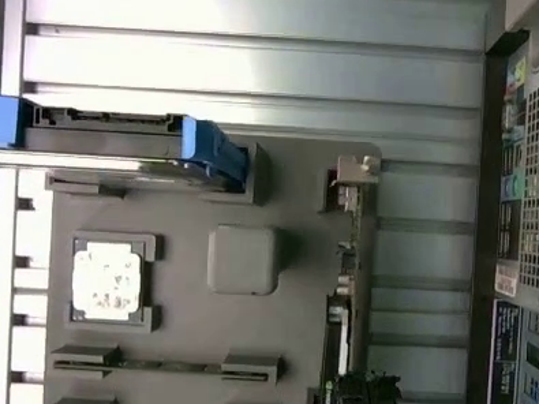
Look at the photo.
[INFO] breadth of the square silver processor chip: 4.4 cm
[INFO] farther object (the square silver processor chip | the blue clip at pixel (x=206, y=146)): the square silver processor chip
